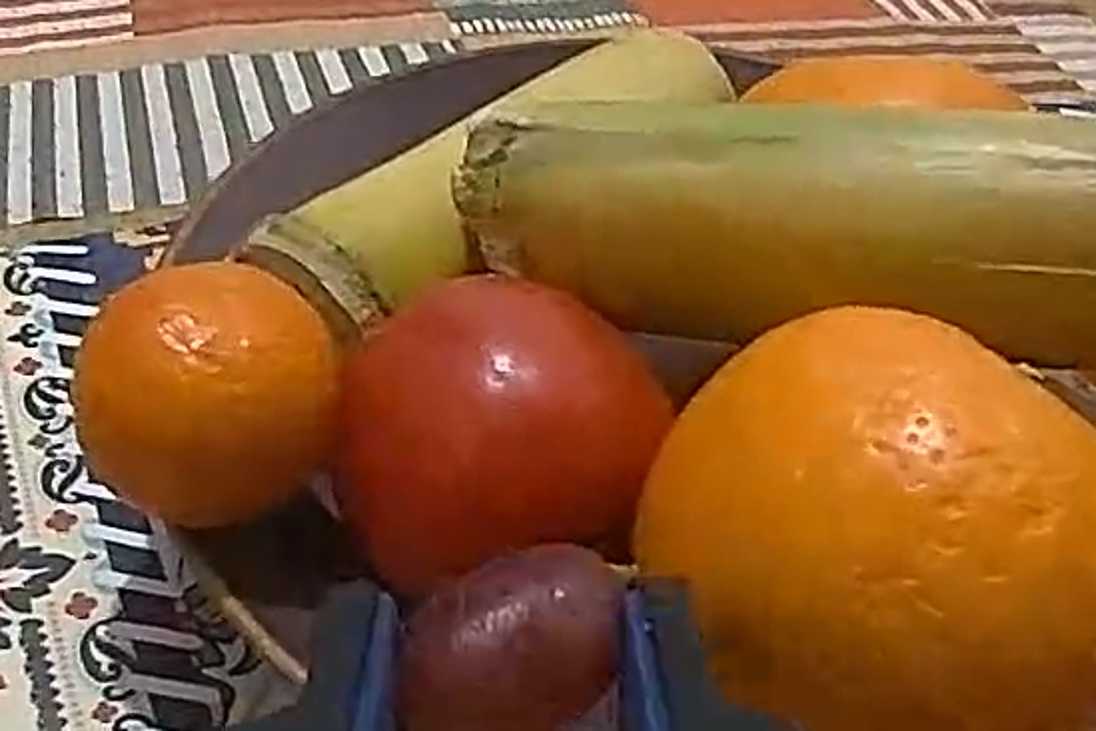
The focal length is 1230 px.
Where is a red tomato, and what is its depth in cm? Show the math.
Pixel: (500, 422)
Edge pixels: (332, 462), (658, 383)
Size in the image = √((658 − 332)² + (462 − 383)²) = 335 px
True size ≈ 4.4 cm
Distance = focal length × true size / size in the image = 1230 × 4.4 / 335 = 16.2 cm
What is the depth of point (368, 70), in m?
0.667
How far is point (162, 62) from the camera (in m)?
0.648
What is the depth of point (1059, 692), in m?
0.119
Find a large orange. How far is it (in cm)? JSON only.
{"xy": [911, 550], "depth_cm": 11.8}
